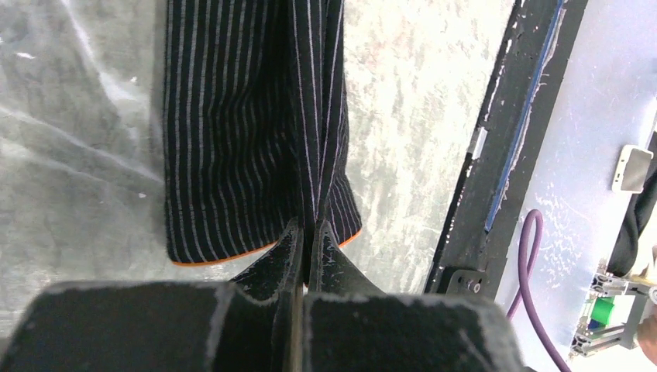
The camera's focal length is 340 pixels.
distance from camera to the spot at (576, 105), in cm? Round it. around 41 centimetres
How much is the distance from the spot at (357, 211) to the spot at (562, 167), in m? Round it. around 0.34 metres
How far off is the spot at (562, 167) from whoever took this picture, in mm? around 419 millimetres
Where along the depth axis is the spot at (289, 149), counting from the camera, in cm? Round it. around 18 centimetres
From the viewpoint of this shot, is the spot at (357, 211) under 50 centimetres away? yes
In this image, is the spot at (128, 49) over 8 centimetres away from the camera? yes
